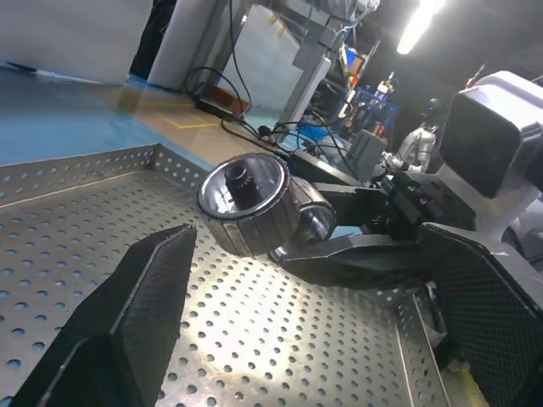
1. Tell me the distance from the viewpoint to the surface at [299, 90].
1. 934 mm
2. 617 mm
1
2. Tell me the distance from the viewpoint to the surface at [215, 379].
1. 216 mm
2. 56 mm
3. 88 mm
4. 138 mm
1
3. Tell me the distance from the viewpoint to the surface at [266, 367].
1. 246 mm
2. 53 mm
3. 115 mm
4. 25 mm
1
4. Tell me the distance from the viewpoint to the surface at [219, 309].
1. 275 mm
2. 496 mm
1
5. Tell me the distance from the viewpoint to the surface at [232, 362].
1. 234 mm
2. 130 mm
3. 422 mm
1
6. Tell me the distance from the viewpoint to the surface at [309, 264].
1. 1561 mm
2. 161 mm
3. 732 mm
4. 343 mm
2
